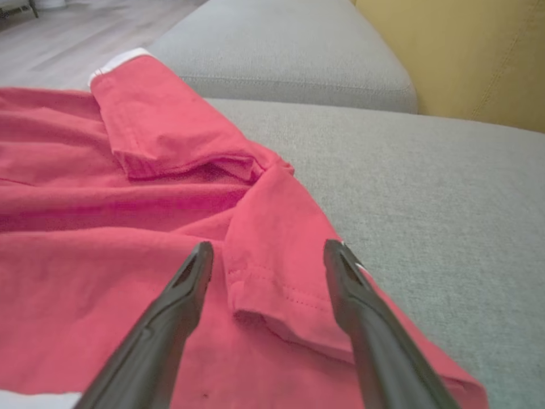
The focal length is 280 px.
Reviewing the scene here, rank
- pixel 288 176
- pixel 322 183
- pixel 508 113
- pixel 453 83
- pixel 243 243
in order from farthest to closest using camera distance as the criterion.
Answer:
pixel 453 83 > pixel 508 113 > pixel 322 183 > pixel 288 176 > pixel 243 243

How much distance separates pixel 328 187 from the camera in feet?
0.673

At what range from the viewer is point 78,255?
0.417ft

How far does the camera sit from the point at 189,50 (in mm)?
529

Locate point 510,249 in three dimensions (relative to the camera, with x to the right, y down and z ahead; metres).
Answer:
(0.152, 0.028, 0.177)

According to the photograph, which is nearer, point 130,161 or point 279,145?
point 130,161

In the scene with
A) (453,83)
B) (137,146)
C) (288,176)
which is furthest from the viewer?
(453,83)

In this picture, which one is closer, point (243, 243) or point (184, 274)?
point (184, 274)

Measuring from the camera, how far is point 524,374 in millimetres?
123

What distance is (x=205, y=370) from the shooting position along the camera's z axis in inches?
4.26

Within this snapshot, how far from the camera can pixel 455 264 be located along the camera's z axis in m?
0.164

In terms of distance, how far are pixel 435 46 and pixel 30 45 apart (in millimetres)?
2225

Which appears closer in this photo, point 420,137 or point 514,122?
point 420,137

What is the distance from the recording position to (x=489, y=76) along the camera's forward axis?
43.5 cm

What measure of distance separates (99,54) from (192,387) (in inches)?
78.07

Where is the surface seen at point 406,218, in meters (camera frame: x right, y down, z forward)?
(0.089, 0.009, 0.189)

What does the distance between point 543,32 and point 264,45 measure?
418 mm

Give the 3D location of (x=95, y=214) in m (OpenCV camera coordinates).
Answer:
(-0.095, 0.005, 0.147)

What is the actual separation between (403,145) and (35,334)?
0.962 feet

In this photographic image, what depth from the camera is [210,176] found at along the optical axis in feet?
0.602

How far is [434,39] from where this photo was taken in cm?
56.5

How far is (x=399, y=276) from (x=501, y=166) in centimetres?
18.4

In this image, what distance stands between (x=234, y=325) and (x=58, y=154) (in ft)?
0.499
